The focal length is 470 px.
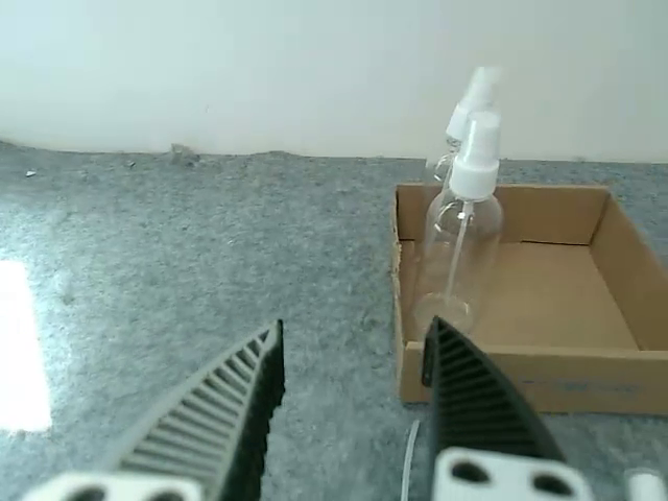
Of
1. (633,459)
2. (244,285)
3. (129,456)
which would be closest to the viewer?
(129,456)

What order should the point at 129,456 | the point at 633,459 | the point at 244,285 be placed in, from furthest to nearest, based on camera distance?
the point at 244,285 → the point at 633,459 → the point at 129,456

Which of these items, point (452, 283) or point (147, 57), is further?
point (147, 57)

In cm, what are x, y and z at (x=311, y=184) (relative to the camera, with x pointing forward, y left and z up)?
(46.9, 2.2, 6.8)

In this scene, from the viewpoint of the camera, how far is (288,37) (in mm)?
441

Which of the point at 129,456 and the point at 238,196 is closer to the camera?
the point at 129,456

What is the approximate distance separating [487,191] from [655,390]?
0.450 ft

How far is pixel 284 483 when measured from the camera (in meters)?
0.246

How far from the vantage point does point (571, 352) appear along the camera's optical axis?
0.235 meters

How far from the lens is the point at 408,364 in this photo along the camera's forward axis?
9.89 inches

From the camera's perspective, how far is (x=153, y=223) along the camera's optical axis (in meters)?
0.426

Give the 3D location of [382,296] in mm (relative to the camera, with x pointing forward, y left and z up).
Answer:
(347, -36, -33)

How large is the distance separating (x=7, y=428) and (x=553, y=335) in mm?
343

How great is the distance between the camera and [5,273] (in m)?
0.380

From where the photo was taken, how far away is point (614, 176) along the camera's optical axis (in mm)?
473

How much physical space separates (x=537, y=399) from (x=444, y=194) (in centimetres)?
12.4

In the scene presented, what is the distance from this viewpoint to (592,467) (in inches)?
9.80

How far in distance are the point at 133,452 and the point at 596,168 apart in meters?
0.522

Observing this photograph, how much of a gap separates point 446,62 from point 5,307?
0.425 meters

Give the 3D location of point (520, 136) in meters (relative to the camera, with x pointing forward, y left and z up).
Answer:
(0.491, -0.194, 0.121)

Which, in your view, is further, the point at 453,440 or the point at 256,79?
the point at 256,79

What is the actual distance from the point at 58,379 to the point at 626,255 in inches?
15.19

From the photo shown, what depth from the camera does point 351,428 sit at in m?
0.268
